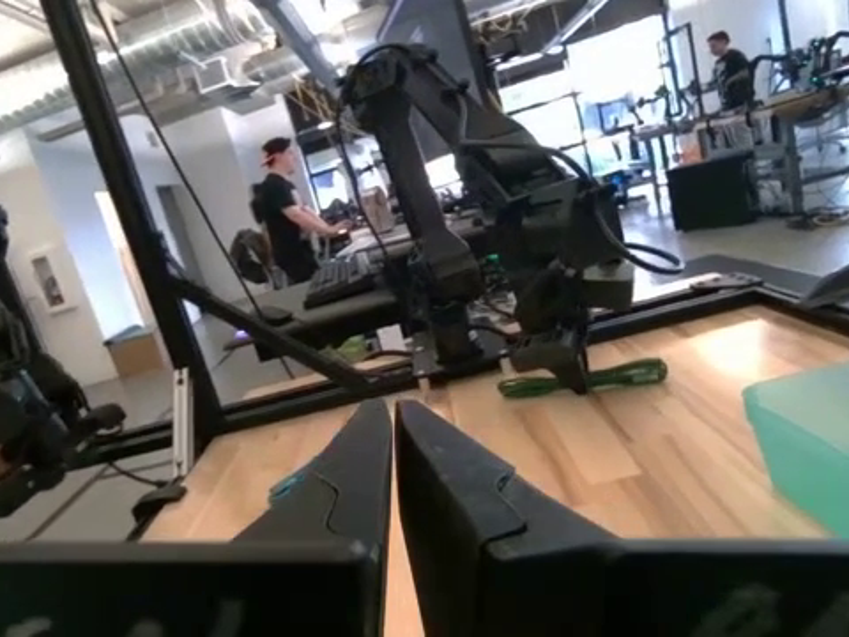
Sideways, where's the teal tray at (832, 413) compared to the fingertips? Close to 0.31 meters to the right.
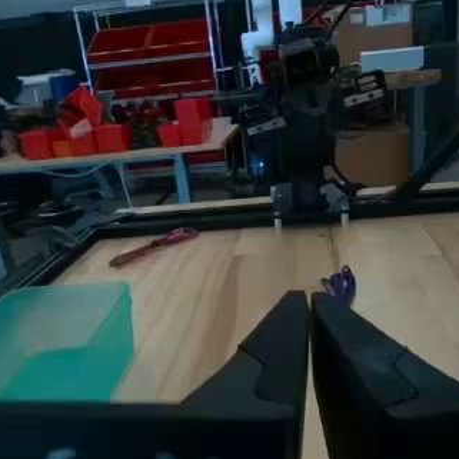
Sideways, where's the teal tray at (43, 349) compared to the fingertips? Close to 0.24 meters to the left.
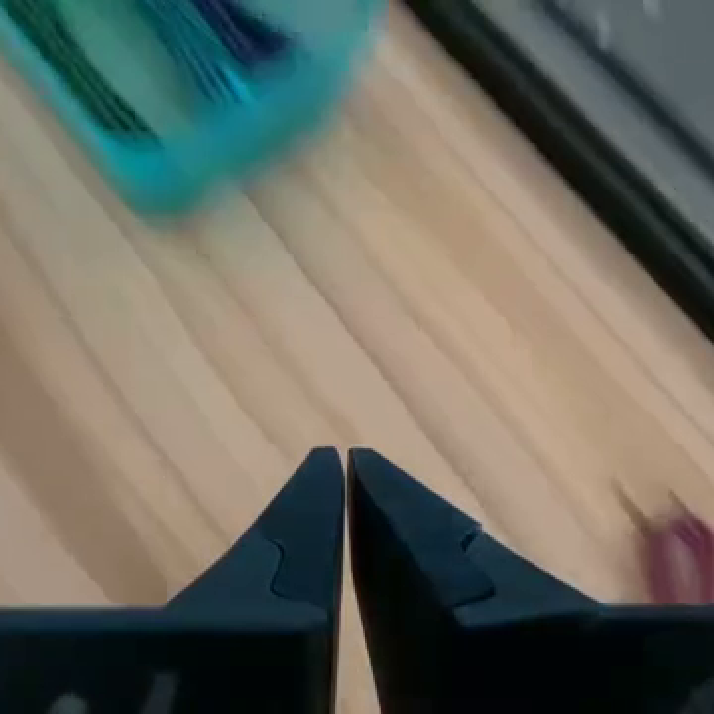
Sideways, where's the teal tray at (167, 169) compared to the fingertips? Close to 0.06 meters to the left.
